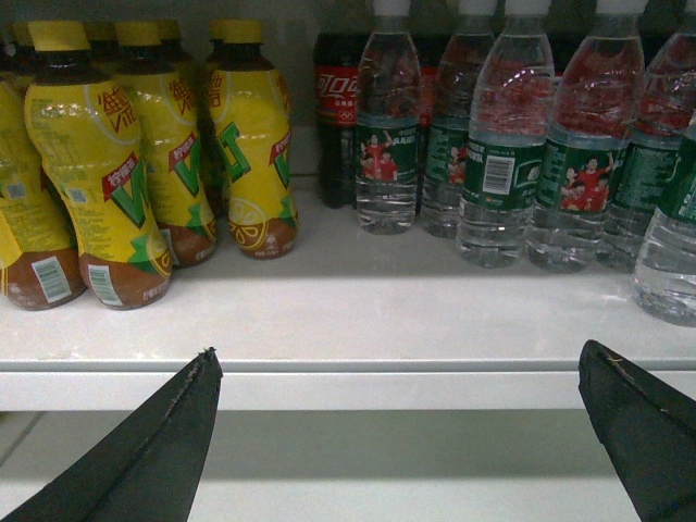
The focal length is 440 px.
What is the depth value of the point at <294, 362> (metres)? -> Roughly 0.31 m.
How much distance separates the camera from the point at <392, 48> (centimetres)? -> 39 cm, roughly.
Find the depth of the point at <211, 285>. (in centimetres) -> Its depth is about 39 cm.
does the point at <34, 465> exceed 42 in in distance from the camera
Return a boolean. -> False
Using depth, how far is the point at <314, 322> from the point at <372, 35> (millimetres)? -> About 264 mm, straight-line.
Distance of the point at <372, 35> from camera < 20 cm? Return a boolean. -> False
